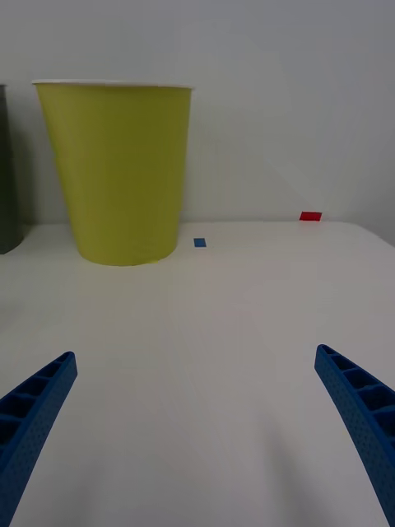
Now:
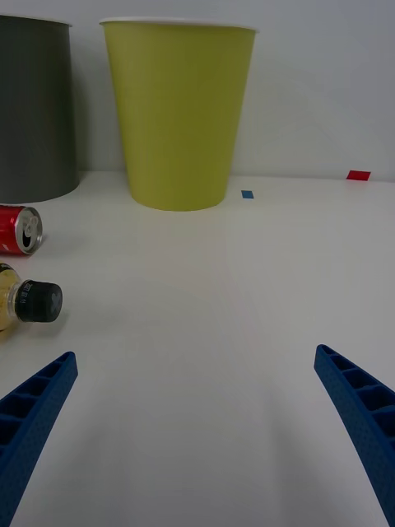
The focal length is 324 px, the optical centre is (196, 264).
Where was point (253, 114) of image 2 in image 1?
[202, 163]
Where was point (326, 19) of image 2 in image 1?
[262, 76]
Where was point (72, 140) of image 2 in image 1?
[12, 196]
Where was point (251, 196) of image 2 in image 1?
[203, 244]
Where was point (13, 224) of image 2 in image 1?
out of view
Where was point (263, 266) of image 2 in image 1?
[213, 325]
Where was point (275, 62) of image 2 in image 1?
[219, 114]
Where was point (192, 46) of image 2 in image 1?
[127, 105]
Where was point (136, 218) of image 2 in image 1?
[80, 277]
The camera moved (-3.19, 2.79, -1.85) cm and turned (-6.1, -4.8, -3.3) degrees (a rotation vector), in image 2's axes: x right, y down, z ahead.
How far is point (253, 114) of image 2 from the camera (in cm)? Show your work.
Same point in image 1: (202, 163)
Lens distortion: small
With the camera's turn undone = (202, 163) rotated by (6.1, 4.8, 3.3) degrees = (237, 124)
Shift in x = 237 - 253 = -16 px
Pixels from centre = 237 - 196 = 41 px
Depth = (focal length * move right - pixels from centre * move ahead) / shift = (324 * (-3.19) - 41 * (-1.85)) / (-16) = (-1033.56 - (-75.85)) / (-16) = -957.71 / (-16) = 59.9 cm
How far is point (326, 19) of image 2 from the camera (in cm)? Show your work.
Same point in image 1: (262, 76)
Lens distortion: small
With the camera's turn undone = (262, 76) rotated by (6.1, 4.8, 3.3) degrees = (310, 27)
Shift in x = 310 - 326 = -16 px
Pixels from centre = 310 - 196 = 114 px
Depth = (focal length * move right - pixels from centre * move ahead) / shift = (324 * (-3.19) - 114 * (-1.85)) / (-16) = (-1033.56 - (-210.9)) / (-16) = -822.66 / (-16) = 51.4 cm
